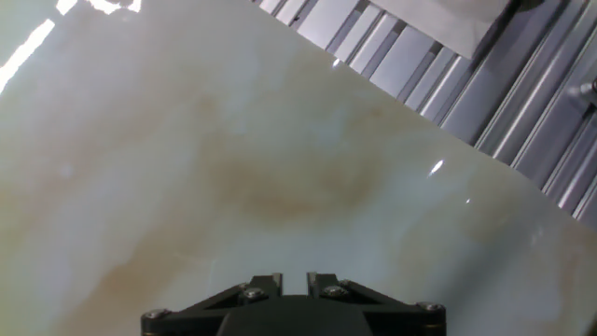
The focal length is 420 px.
A string stretched from the point at <159, 123> to the point at <256, 63> would measure 9.9cm.
Seen from the camera, the point at <159, 123> lies at a depth of 35.9cm.
In camera coordinates, the point at <446, 217> has a depth of 38.2cm.
From the viewpoint of this photo, the point at <461, 274> is 38.0cm away.
